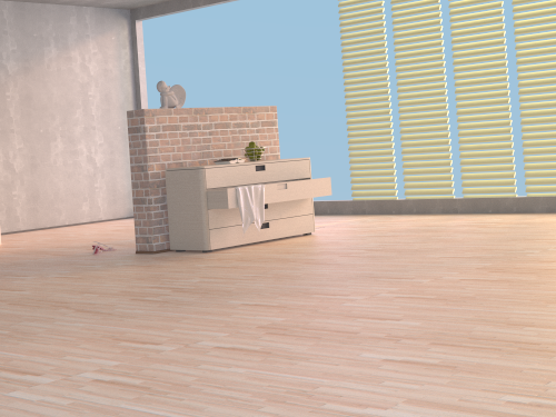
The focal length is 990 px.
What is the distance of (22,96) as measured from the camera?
1065 centimetres

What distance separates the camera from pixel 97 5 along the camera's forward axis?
11.2 m

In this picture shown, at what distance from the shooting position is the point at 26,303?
5.20m

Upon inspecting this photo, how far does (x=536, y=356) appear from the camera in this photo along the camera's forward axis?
309 cm

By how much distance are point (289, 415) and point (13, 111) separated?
28.1ft

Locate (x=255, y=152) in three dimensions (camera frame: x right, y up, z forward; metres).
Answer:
(-0.18, 0.43, 7.62)

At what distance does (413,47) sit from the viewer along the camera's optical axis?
9.01 metres

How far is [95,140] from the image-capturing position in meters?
11.3

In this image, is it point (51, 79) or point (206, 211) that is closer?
point (206, 211)

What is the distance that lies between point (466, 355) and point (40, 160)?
8318mm

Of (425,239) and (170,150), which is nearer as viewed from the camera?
(425,239)

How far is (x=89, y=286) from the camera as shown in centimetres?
568

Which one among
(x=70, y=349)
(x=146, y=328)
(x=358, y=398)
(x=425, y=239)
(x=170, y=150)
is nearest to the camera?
(x=358, y=398)

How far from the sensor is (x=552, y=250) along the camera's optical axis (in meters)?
5.68

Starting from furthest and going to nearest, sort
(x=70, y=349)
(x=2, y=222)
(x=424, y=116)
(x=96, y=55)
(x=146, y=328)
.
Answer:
(x=96, y=55)
(x=2, y=222)
(x=424, y=116)
(x=146, y=328)
(x=70, y=349)

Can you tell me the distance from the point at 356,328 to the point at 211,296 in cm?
129

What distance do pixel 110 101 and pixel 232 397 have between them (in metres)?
8.96

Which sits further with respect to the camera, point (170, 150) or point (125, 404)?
point (170, 150)

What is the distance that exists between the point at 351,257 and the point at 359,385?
3.21 meters

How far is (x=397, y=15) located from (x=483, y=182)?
1.78 metres

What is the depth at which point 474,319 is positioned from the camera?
12.4 feet

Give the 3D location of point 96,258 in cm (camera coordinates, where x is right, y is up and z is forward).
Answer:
(-131, -36, 724)

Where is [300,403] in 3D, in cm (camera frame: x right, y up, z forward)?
(6, -54, 277)
